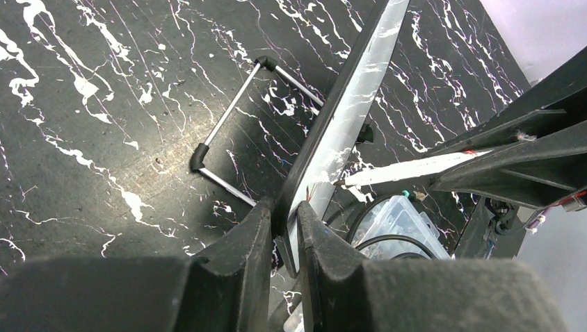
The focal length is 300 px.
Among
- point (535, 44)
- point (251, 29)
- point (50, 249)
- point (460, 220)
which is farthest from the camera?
point (535, 44)

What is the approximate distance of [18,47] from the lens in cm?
23.8

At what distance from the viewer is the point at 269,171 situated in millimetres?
326

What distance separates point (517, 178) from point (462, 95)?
15.54 inches

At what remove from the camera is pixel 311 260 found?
0.07m

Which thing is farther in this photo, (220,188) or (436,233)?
(436,233)

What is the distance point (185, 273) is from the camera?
0.108ft

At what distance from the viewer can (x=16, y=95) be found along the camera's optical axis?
0.762ft

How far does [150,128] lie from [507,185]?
0.935ft

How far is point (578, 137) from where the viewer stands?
0.491 ft

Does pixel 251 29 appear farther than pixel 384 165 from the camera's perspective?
No

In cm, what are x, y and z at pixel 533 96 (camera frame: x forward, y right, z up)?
(16.8, 13.4, 3.9)

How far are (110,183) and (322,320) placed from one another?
252 millimetres

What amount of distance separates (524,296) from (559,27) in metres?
0.79

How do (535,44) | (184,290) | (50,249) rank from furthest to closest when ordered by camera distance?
(535,44)
(50,249)
(184,290)

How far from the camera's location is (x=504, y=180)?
0.18 m

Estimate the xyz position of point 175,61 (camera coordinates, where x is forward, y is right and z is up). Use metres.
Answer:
(0.298, -0.118, 0.105)

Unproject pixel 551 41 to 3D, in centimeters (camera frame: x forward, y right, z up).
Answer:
(61.0, 52.0, 25.2)

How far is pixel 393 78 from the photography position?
1.467 ft

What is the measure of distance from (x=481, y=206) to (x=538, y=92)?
39.0 cm

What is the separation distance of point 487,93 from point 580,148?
489mm

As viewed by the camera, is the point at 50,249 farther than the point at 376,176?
Yes

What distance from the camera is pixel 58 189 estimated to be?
235 millimetres
